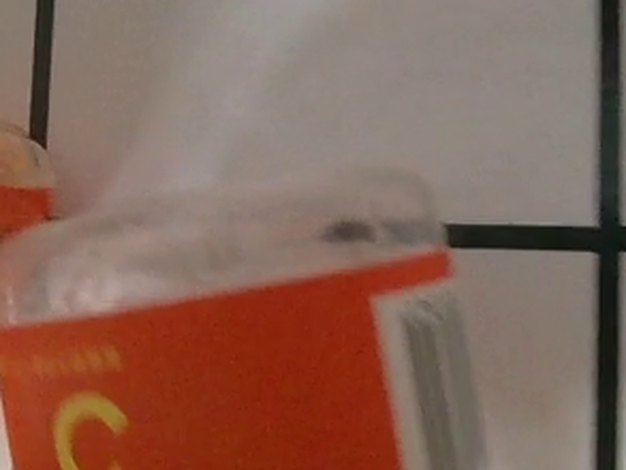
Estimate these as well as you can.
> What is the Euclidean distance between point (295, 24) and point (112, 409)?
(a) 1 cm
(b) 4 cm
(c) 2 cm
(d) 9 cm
d
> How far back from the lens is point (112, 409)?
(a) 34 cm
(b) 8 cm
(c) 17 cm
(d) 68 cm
b
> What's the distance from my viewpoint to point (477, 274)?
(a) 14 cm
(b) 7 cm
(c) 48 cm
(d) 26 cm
a
